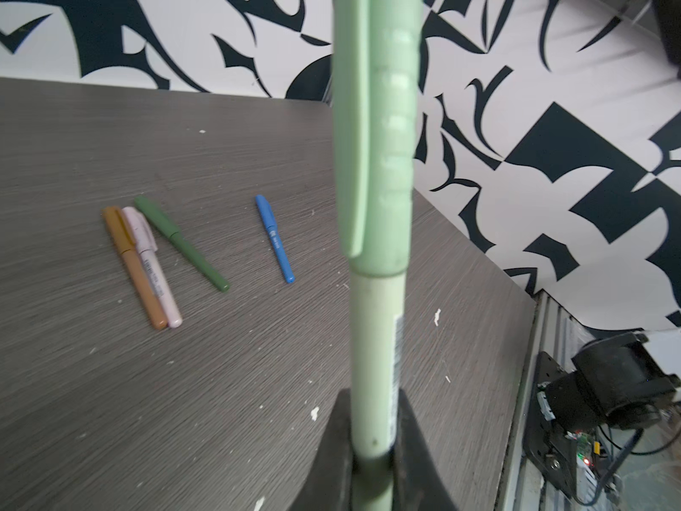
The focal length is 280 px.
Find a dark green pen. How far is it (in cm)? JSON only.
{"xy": [167, 228], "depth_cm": 30.6}
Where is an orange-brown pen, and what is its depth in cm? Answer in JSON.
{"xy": [118, 229], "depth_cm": 27.8}
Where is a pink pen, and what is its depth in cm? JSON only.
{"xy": [144, 240], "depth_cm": 28.4}
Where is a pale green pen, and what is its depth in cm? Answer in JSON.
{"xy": [377, 29], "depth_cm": 4.3}
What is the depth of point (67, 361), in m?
0.211
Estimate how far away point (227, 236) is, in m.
0.349
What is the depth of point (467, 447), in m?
0.324
